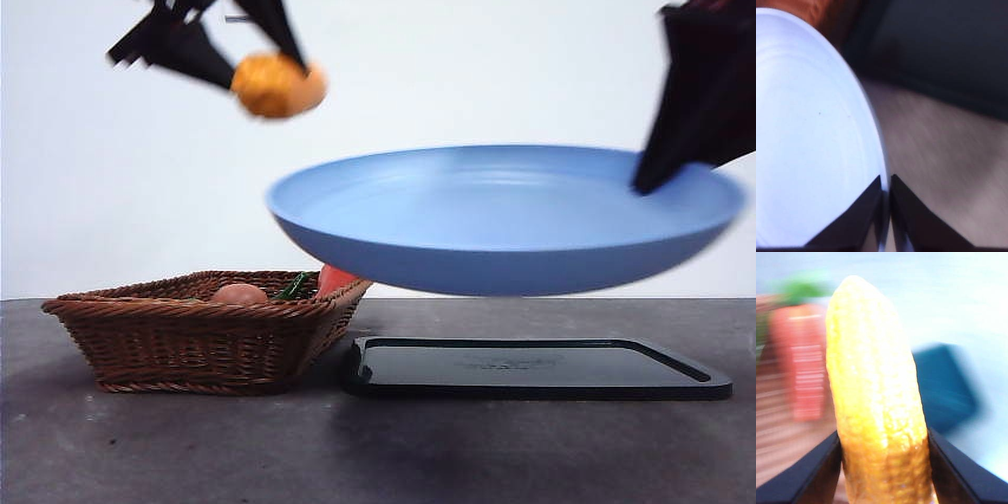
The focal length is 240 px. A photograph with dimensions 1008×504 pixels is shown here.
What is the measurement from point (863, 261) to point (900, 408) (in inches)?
17.61

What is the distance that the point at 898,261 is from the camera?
51.1 cm

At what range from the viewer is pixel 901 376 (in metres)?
0.100

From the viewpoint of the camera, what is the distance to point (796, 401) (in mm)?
290

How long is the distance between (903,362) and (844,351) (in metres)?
0.026

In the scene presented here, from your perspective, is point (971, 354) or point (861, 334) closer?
point (861, 334)

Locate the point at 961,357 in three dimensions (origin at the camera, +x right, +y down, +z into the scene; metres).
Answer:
(0.161, -0.041, 0.479)

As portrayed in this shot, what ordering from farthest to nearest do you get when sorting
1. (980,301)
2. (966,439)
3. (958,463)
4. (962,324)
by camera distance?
(980,301)
(962,324)
(966,439)
(958,463)

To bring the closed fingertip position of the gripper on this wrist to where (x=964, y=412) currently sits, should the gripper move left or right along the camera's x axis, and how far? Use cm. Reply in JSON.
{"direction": "right", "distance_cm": 14.5}

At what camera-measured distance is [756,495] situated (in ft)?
0.229

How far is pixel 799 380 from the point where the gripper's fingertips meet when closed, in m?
0.192

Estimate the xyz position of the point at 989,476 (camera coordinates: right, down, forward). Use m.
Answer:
(0.035, 0.032, 0.077)

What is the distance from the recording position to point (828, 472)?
0.097 metres

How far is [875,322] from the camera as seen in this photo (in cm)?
10.2

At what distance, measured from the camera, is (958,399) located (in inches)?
17.12

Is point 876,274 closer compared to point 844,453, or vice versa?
point 844,453

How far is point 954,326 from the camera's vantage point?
0.507 meters

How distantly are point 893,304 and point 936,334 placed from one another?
0.105m

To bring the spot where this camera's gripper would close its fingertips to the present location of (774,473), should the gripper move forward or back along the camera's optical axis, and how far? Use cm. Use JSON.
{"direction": "forward", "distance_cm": 15.2}

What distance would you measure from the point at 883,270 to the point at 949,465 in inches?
18.48

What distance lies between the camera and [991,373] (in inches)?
19.65

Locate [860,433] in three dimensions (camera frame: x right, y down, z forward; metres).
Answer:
(-0.008, 0.022, 0.092)

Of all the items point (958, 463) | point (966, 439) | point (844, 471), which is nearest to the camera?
point (958, 463)

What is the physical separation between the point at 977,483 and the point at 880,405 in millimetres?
42

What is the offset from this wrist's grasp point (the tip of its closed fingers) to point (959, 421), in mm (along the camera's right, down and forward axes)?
(134, 47, 294)

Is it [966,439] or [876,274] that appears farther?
[876,274]

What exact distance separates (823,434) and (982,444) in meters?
0.282
